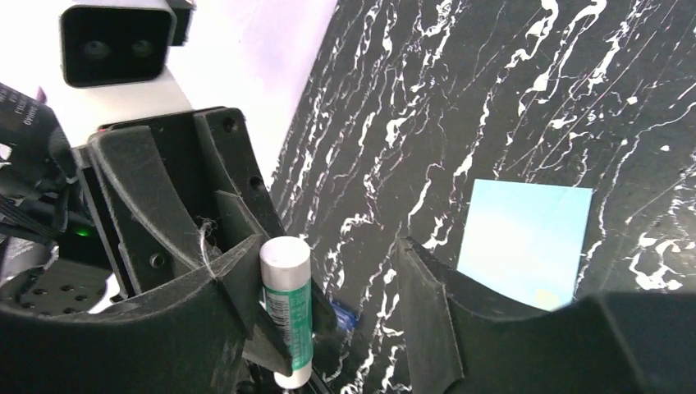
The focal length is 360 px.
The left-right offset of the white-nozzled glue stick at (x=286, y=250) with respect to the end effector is 1.6 centimetres left.
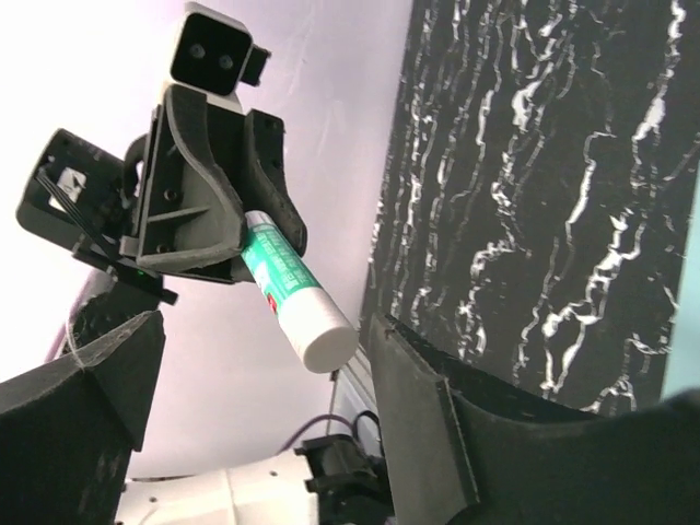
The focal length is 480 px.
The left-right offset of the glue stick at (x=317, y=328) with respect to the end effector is 1.7 centimetres right.
